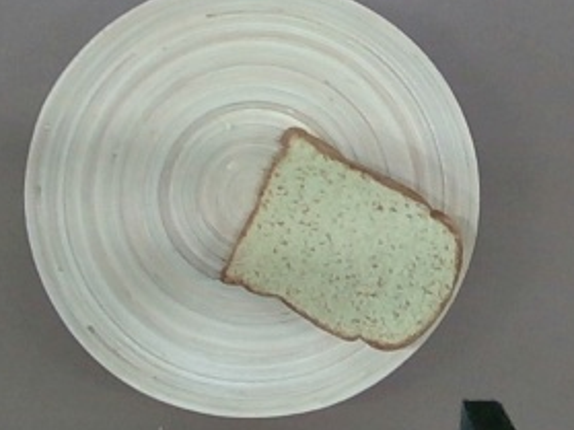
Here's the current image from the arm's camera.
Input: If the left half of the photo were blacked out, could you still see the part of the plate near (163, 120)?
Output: no
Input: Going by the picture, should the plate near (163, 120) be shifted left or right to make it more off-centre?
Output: left
